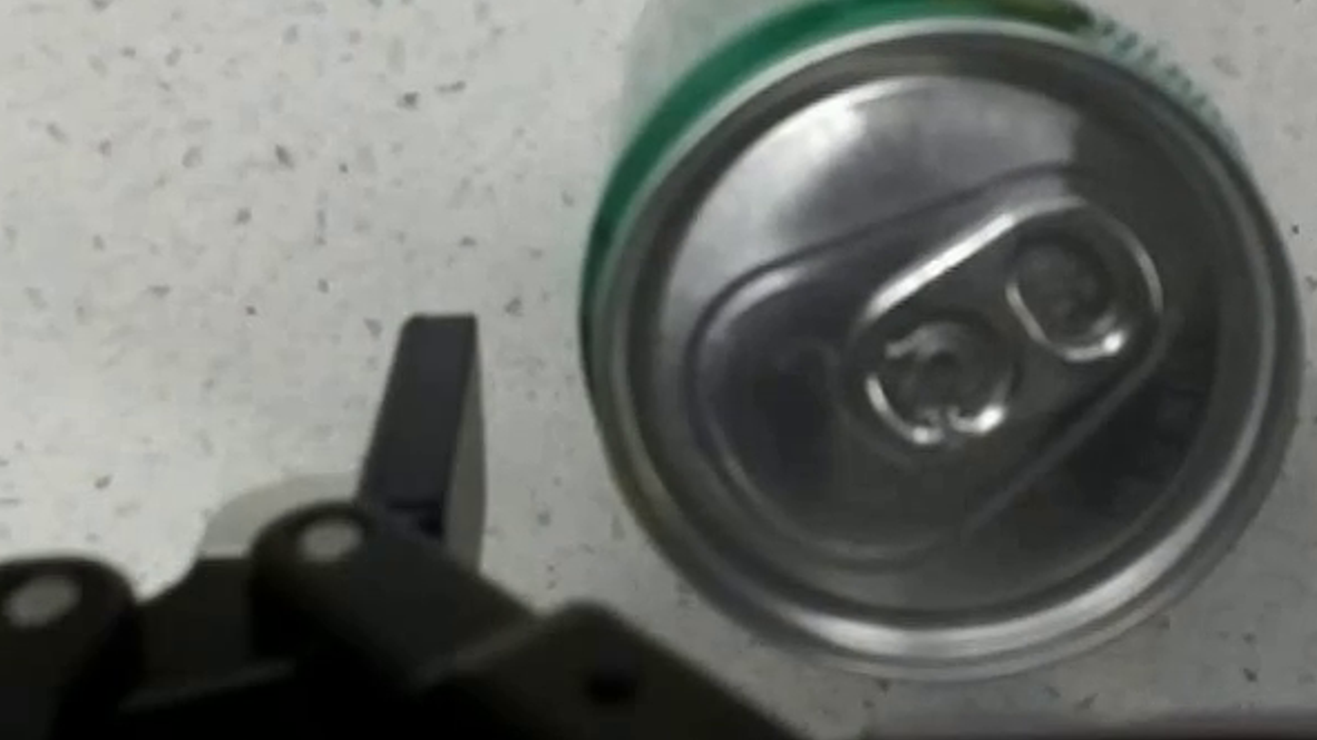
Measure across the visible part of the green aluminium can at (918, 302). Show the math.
True span ≈ 5.6 cm
Edge pixels: (716, 598), (1111, 23)
Apparent span = sqrt((1111 - 716)^2 + (598 - 23)^2) = 698 px
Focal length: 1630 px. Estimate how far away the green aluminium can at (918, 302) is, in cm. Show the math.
Depth = focal length * true span / apparent span = 1630 * 5.6 / 698 = 13.1 cm
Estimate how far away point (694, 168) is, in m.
0.12
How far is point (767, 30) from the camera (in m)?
0.13
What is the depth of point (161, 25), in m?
0.23
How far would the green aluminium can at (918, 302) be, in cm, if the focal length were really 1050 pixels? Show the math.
Depth = focal length * true span / apparent span = 1050 * 5.6 / 698 = 8.4 cm
